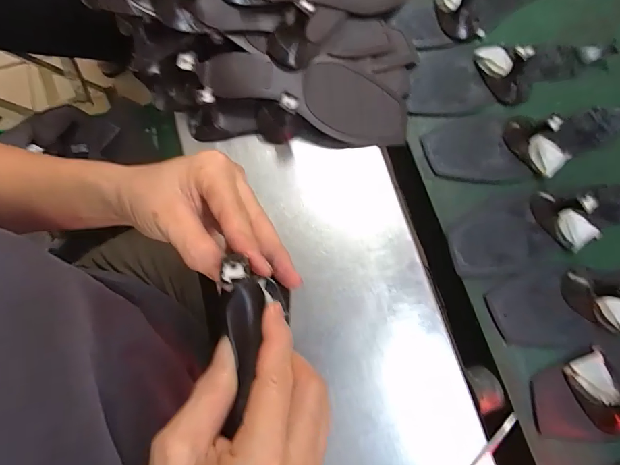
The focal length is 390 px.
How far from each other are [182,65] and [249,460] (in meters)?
0.332

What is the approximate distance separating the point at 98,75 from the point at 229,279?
1499mm

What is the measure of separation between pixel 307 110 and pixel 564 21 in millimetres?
334

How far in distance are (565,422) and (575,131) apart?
30.3 cm

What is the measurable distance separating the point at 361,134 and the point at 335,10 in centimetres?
13.9

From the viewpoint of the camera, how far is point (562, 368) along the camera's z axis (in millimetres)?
356

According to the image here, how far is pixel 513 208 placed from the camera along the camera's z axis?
1.323 feet

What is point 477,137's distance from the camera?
0.427 metres

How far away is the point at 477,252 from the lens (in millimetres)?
393

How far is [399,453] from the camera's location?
1.076 ft

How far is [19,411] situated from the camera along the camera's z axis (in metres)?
0.191

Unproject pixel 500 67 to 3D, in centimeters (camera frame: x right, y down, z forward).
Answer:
(21.5, -18.6, 43.9)

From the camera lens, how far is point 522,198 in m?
0.405

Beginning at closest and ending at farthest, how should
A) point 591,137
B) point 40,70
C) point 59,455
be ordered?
point 59,455, point 591,137, point 40,70

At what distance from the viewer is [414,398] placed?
1.110 feet

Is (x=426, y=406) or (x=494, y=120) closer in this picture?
(x=426, y=406)

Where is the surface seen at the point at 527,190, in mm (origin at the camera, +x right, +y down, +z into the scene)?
(231, -44, 406)

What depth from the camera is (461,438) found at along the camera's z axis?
1.070ft

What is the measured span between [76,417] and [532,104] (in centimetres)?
50.6

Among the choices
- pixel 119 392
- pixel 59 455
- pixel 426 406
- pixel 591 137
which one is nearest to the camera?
pixel 59 455

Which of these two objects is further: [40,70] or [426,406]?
[40,70]

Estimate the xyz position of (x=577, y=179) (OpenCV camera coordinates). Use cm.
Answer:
(28.8, -5.6, 41.1)

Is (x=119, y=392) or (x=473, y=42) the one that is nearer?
(x=119, y=392)
